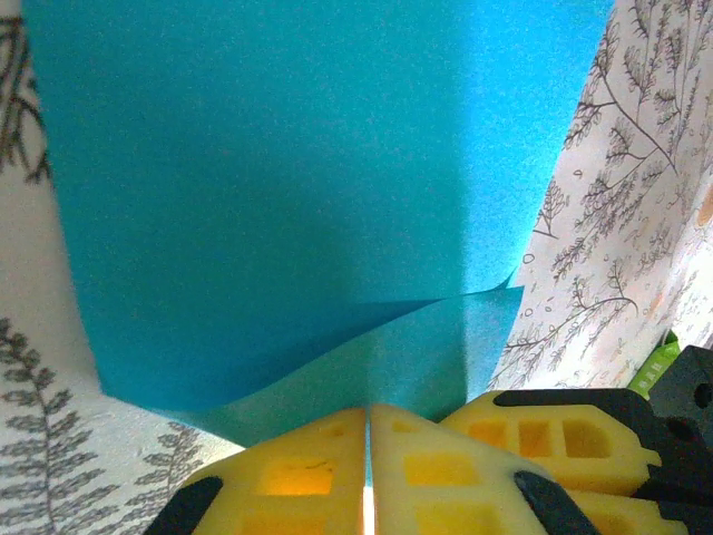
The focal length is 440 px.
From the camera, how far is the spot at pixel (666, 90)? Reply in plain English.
5.4 inches, roughly.
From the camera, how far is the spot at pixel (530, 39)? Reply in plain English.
3.2 inches, roughly.
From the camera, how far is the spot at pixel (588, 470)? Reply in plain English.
3.9 inches, roughly.
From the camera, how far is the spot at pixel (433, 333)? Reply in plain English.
4.0 inches, roughly.
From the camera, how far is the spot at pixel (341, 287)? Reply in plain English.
3.1 inches, roughly.
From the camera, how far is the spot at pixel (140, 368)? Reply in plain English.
2.4 inches, roughly.
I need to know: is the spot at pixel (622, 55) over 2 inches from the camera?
yes
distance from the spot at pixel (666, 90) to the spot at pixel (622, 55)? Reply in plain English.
They're about 1.6 inches apart.
